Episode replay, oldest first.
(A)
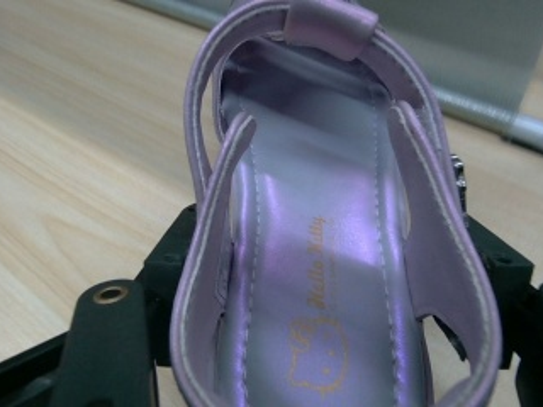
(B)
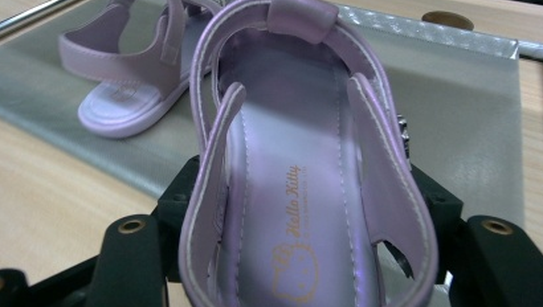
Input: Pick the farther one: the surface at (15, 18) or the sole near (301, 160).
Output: The surface at (15, 18).
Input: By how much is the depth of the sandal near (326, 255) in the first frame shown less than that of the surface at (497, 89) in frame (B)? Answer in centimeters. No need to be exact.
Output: 12 cm.
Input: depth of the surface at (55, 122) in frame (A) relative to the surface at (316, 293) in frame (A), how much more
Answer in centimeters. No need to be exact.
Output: About 10 cm.
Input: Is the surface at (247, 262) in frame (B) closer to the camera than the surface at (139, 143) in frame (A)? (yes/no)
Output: Yes.
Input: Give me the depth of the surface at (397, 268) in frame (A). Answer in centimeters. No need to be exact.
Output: About 9 cm.
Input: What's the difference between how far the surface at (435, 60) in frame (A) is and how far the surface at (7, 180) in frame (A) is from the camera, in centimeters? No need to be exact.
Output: About 4 cm.
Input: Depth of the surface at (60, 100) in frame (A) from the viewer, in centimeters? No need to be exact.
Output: About 20 cm.
